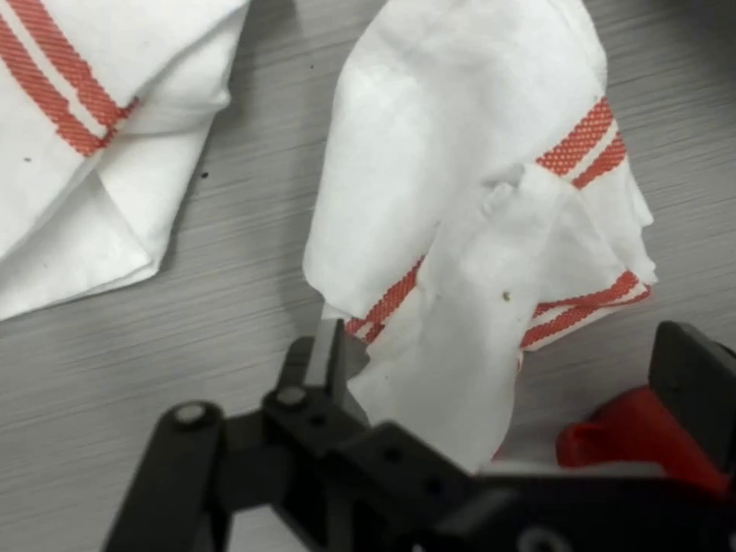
Camera distance of the surface at <572, 244> (millimetres)? Digits only.
Answer:
171
If you measured straight from the surface at <693, 319> to the surface at <108, 120> with a ruler, what would you get (millimetres)? Digits only.
Answer:
251
Please report the distance between the lens and the surface at <281, 209>. I need it in millimetres. Digits only.
Answer:
228
Estimate how far the surface at <715, 63> lies from the surface at <622, 303> in the physical scene. I need it in millimetres. Digits only.
Answer:
99
Which one's nearer, the surface at <715, 63> or the surface at <693, 319>?
Answer:
surface at <715, 63>
